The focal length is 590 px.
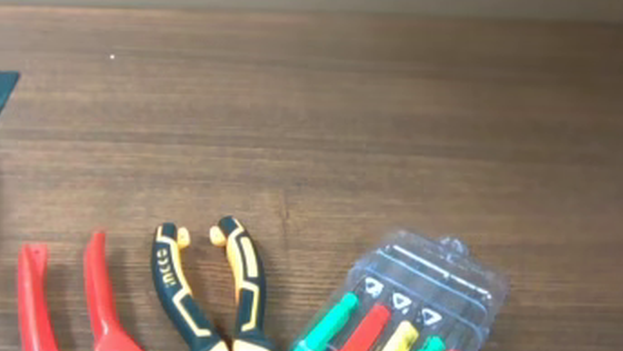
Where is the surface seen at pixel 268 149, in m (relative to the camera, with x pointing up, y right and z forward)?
(0.018, -0.031, 0.415)

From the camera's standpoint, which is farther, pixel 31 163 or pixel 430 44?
pixel 430 44

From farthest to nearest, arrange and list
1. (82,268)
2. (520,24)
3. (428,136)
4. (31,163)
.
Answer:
1. (520,24)
2. (428,136)
3. (31,163)
4. (82,268)

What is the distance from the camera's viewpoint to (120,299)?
29.3 centimetres

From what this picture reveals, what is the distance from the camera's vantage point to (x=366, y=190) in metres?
0.39

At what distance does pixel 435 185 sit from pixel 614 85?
24.9 cm

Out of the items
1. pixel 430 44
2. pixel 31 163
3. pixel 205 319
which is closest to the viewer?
pixel 205 319

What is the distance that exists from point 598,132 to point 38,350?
432 millimetres

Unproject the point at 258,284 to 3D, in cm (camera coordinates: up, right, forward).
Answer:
(-5.4, -2.7, 28.9)

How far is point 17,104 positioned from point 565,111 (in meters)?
0.43

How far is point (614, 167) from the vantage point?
1.476 ft

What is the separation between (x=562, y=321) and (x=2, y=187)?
13.15 inches

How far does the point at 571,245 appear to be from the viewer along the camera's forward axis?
0.38 meters

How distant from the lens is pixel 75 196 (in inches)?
13.80

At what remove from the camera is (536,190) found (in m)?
0.41

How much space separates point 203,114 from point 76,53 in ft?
0.47

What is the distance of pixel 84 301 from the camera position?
0.946 feet

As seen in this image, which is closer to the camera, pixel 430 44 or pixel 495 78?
pixel 495 78

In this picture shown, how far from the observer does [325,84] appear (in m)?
0.50

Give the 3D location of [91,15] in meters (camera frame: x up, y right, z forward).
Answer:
(0.154, -0.212, 0.552)

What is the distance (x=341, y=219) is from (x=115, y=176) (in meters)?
0.15

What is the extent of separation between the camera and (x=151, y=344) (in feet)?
0.90

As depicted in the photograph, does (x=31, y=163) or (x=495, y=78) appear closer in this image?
(x=31, y=163)
